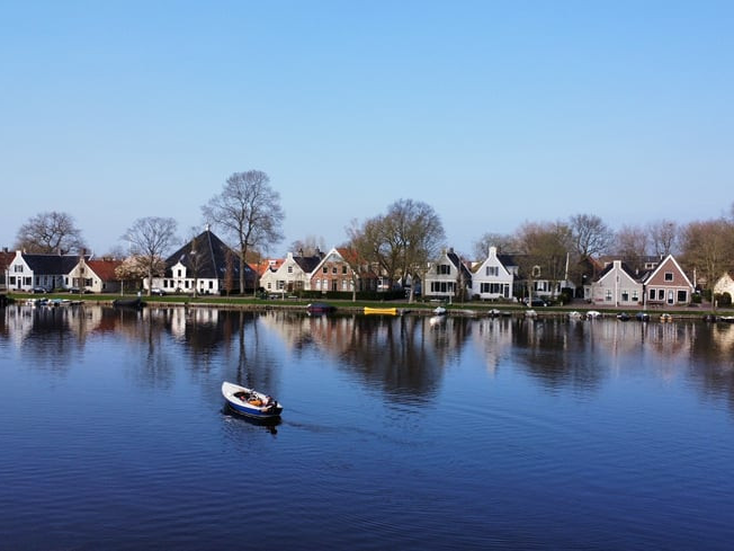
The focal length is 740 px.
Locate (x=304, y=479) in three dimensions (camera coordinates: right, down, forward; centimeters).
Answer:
(-166, 541, 1969)

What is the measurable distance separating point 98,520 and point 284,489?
178 inches

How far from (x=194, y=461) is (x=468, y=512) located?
316 inches

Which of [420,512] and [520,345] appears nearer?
[420,512]

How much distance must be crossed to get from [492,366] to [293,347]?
43.3 ft

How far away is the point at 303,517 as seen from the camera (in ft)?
56.2

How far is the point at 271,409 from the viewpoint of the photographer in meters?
25.5

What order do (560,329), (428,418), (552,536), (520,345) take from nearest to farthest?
(552,536) < (428,418) < (520,345) < (560,329)

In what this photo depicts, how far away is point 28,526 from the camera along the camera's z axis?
1605cm

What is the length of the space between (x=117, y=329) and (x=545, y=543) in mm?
46018

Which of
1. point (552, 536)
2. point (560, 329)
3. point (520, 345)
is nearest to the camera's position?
point (552, 536)

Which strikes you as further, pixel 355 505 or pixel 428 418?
pixel 428 418

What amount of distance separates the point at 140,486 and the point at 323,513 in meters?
4.90

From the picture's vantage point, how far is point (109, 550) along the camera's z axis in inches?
592

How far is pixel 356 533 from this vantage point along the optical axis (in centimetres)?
1636

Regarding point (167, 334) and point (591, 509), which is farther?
point (167, 334)

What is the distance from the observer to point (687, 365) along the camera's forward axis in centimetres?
4192

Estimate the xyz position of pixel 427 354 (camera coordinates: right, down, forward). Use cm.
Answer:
(359, 470, 4422)

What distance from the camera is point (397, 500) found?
1822 centimetres

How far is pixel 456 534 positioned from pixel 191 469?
778 cm

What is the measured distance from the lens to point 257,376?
3494 cm

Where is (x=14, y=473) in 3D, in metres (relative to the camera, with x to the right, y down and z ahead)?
(-9.24, 5.19, 19.43)

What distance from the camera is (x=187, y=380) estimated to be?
111 ft
